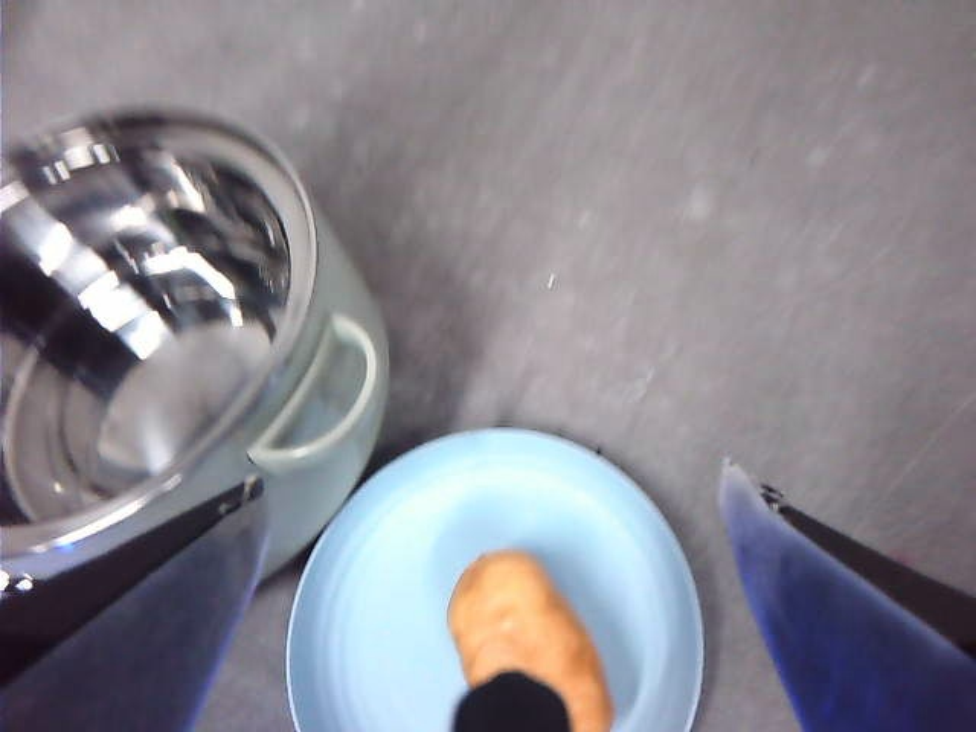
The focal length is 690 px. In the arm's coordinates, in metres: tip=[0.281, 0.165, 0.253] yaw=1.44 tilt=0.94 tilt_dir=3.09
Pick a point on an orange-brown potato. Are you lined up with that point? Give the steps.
Orange-brown potato: at (510, 618)
Going straight down, the gripper lands at: (548, 680)
Gap right in the image ~ -0.013 m
Gap up in the image ~ 0.016 m
Image right, in the arm's axes = (cos(yaw), sin(yaw)) = (cos(1.44), sin(1.44)) = (0.130, 0.991)
Image up, in the arm's axes = (-sin(yaw), cos(yaw)) = (-0.991, 0.130)
Move = gap right * image right + gap up * image up = -0.013 * (0.130, 0.991) + 0.016 * (-0.991, 0.130) = (-0.018, -0.011) m
New position = tip + move = (0.281, 0.165) + (-0.018, -0.011) = (0.263, 0.154) m
Distance to move = sqrt((-0.018)**2 + (-0.011)**2) = 0.021 m
Lined up (within 0.02 m)? 0.021 >= 0.02, so no
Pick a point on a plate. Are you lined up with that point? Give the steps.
Plate: at (374, 664)
Going straight down, the gripper lands at: (548, 680)
Gap right in the image ~ -0.004 m
Gap up in the image ~ -0.040 m (measured parallel to the ground, though from here the point appears above the landing spot)
Image right, in the arm's axes = (cos(yaw), sin(yaw)) = (cos(1.44), sin(1.44)) = (0.130, 0.991)
Image up, in the arm's axes = (-sin(yaw), cos(yaw)) = (-0.991, 0.130)
Move = gap right * image right + gap up * image up = -0.004 * (0.130, 0.991) + (-0.040) * (-0.991, 0.130) = (0.039, -0.009) m
New position = tip + move = (0.281, 0.165) + (0.039, -0.009) = (0.320, 0.156) m
Distance to move = sqrt(0.039**2 + (-0.009)**2) = 0.040 m
Lined up (within 0.02 m)? 0.040 >= 0.02, so no
